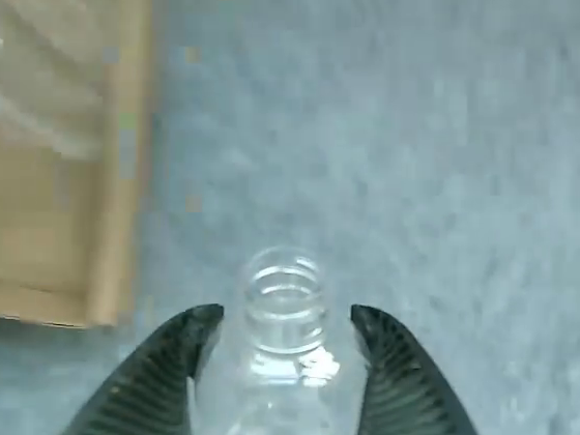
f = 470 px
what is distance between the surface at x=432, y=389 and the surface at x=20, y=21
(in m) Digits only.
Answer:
0.218
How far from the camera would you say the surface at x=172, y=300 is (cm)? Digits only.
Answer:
21.6
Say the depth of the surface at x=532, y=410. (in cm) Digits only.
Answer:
23.3
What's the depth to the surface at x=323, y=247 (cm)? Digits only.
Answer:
22.0
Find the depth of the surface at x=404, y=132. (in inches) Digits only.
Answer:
8.7
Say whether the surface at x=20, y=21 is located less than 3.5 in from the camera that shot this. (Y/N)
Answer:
N
